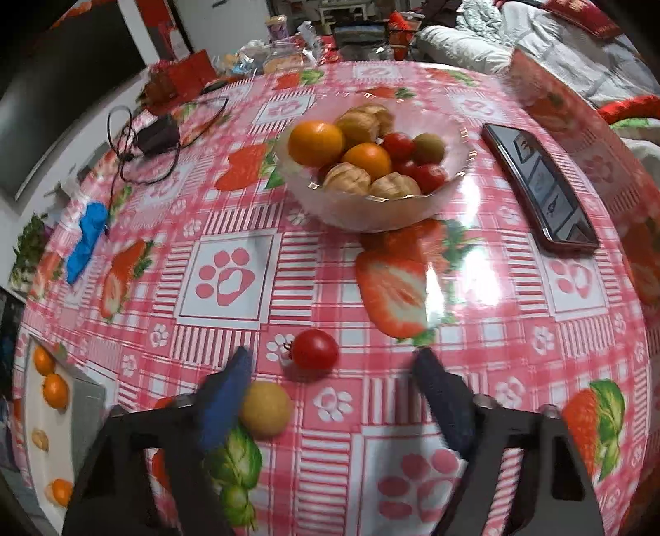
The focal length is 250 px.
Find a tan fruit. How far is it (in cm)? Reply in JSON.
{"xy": [266, 409], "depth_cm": 10.2}
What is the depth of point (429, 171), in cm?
13.7
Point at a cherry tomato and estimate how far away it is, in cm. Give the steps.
Pixel: (314, 349)
Edge pixels: (289, 347), (339, 351)
Apparent size = √((339 - 289)² + (351 - 347)²) = 50 px
Physical size ≈ 2.4 cm
Distance = focal length · physical size / apparent size = 250 · 2.4 / 50 = 12.0 cm
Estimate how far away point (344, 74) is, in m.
0.301
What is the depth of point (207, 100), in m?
0.345
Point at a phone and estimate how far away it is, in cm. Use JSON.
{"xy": [540, 188], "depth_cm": 14.7}
